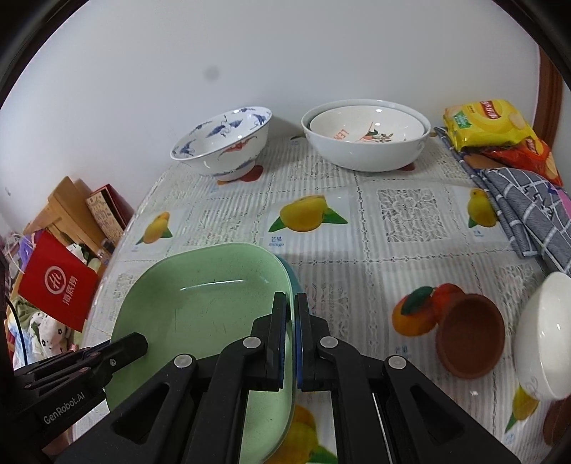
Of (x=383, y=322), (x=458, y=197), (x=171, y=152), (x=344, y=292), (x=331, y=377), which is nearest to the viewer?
(x=331, y=377)

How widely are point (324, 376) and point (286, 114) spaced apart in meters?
0.43

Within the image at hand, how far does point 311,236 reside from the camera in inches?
9.40

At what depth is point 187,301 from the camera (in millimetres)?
169

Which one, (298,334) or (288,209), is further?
(288,209)

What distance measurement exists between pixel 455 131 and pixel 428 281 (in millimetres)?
271

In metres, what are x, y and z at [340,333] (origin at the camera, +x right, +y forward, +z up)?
(0.043, 0.170, -0.076)

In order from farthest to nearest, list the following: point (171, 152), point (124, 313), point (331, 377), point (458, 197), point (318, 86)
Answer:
point (318, 86) → point (171, 152) → point (458, 197) → point (124, 313) → point (331, 377)

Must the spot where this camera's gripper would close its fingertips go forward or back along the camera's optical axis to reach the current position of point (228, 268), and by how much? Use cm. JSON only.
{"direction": "forward", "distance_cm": 4.9}

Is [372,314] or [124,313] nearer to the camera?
[124,313]

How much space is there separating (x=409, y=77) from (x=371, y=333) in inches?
16.70

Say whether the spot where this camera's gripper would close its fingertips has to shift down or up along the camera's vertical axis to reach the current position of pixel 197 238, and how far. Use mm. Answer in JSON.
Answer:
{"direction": "up", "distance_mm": 43}

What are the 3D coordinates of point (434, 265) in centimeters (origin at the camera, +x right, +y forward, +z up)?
(14.4, 18.6, -2.2)

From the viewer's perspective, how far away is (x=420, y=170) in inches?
10.77

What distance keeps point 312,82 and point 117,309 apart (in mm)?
486

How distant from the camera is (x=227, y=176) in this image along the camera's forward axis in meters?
0.34

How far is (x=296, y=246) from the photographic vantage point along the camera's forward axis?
235 millimetres

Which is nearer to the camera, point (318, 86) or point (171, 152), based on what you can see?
point (171, 152)

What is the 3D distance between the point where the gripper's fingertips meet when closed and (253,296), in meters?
0.05

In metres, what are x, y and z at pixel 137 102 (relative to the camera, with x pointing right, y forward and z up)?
(-0.344, 0.329, 0.318)

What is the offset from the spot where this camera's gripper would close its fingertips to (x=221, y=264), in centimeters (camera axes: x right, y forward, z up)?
(-5.9, 4.9, 1.9)

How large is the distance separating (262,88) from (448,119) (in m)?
0.35

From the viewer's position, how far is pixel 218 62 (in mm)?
286

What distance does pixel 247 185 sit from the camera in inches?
12.81

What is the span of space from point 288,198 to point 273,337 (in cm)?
22.7

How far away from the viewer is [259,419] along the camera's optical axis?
0.09m

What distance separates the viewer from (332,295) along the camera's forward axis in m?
0.19
